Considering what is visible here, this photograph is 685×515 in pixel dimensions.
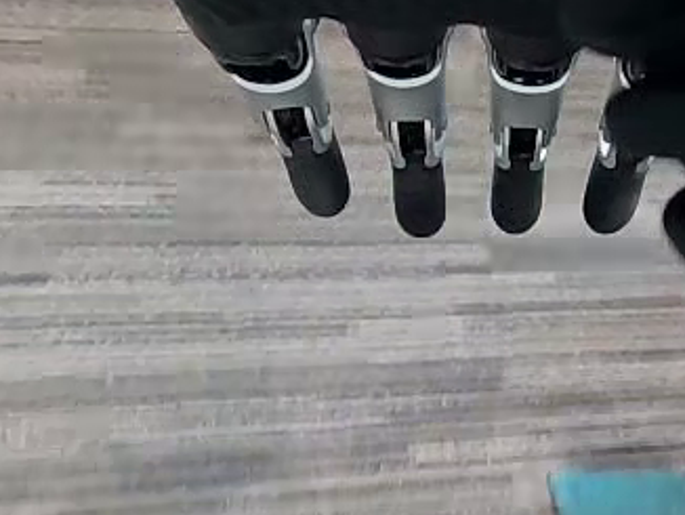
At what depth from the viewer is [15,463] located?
55.6cm

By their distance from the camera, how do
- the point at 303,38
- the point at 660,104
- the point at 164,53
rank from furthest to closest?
the point at 164,53, the point at 303,38, the point at 660,104

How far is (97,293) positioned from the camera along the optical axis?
2.005 feet

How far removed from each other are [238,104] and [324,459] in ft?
1.129

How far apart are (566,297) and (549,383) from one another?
0.088 metres

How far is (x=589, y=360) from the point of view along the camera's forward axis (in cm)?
57.9

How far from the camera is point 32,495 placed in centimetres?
54.5

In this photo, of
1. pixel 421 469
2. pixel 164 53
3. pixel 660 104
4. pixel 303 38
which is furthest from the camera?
pixel 164 53

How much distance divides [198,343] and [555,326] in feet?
1.052

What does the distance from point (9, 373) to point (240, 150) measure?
0.898 ft

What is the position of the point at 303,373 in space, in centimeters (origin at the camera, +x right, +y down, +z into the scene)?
(-3.4, 10.1, 58.1)

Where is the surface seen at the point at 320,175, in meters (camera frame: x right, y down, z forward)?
(-0.005, -0.021, 0.186)

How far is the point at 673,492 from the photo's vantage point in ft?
1.447

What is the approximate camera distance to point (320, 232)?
633mm

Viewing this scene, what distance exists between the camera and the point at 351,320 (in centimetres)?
59.9

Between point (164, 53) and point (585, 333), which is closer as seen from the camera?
point (585, 333)

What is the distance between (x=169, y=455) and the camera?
0.556 meters

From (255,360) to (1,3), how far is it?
0.409 metres

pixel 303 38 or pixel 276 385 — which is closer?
pixel 303 38

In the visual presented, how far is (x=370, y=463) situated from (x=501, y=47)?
18.10 inches

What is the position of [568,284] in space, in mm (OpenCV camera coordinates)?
(215, 24, 609)

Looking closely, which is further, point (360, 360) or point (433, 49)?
point (360, 360)

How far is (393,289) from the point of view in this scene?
0.611 m
